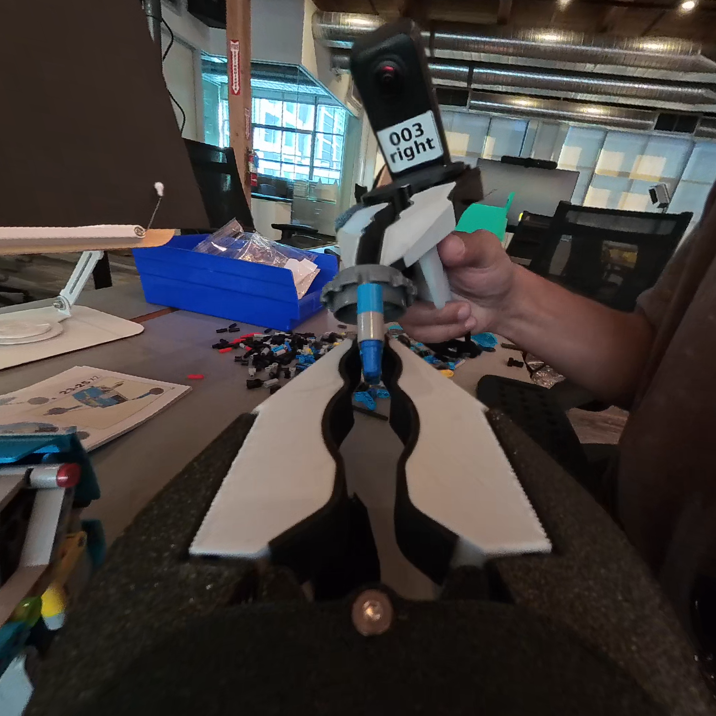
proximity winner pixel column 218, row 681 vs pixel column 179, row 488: pixel column 218, row 681
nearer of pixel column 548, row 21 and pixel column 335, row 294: pixel column 335, row 294
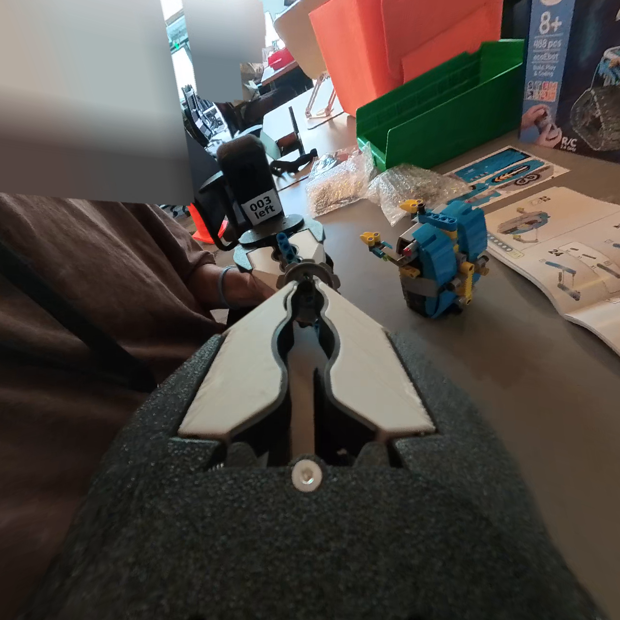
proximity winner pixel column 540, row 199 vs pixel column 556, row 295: pixel column 556, row 295
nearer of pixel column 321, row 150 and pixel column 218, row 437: pixel column 218, row 437
